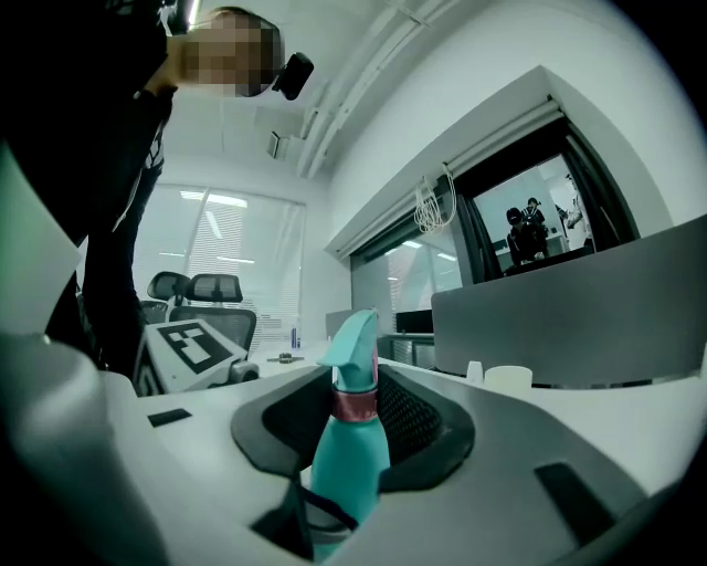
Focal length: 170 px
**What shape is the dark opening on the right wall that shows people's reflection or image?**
Roughly rectangular

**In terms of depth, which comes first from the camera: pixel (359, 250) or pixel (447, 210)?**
pixel (447, 210)

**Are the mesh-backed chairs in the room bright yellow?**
No, the mesh-backed chairs are dark.

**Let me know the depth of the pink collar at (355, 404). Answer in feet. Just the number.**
0.3

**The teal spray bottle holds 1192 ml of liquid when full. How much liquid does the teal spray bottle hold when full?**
The teal spray bottle holds 1192 ml when full.

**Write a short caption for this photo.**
A gripper's dark jaws close around a teal spray bottle in an office while a person leans in from the left.

